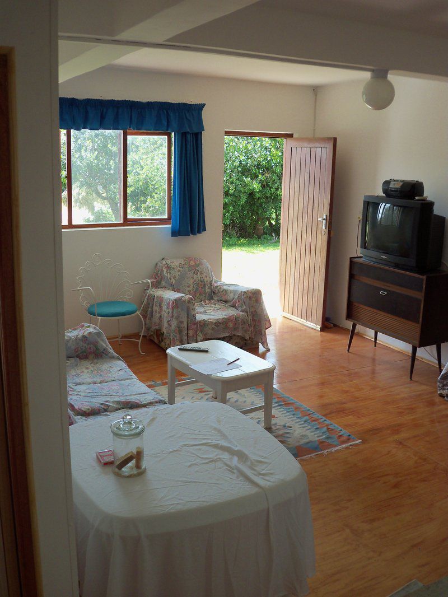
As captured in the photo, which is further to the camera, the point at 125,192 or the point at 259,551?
the point at 125,192

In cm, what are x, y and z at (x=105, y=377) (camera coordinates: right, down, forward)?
(-77, 52, 376)

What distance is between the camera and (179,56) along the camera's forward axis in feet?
15.2

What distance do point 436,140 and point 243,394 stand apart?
2796 mm

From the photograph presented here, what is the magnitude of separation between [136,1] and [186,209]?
3286 millimetres

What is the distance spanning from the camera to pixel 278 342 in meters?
5.84

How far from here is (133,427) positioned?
7.30ft

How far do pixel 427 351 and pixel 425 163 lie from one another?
1713mm

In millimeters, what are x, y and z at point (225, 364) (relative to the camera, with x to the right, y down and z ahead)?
(13, 445, 3865)

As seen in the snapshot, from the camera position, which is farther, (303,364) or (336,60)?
(303,364)

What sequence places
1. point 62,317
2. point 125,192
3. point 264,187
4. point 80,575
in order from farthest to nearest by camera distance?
point 264,187, point 125,192, point 80,575, point 62,317

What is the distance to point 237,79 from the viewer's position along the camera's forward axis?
5.98 meters

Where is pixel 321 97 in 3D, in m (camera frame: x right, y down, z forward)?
(1.09, -2.24, 6.43)

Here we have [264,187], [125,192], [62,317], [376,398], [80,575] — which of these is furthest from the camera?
[264,187]

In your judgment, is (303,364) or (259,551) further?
(303,364)

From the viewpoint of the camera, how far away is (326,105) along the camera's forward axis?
6.36 metres

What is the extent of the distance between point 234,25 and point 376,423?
109 inches

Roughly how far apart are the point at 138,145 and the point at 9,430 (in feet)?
15.0

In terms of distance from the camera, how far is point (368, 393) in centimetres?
460

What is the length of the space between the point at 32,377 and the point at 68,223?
4.20 metres

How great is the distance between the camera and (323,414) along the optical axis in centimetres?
419

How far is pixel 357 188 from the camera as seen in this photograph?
237 inches

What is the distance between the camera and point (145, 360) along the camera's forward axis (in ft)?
17.2
